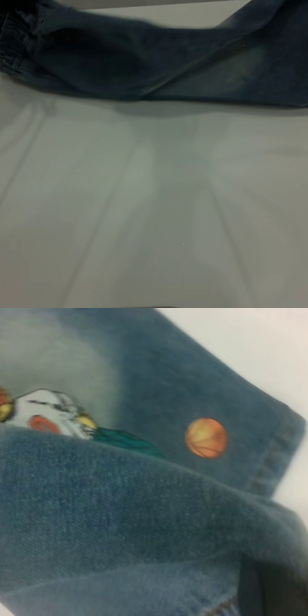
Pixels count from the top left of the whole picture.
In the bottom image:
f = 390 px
To fit around the orange basketball at 206,437, the fingers should spread 3.1 cm.
By my estimate, the orange basketball at 206,437 is 28.8 cm from the camera.
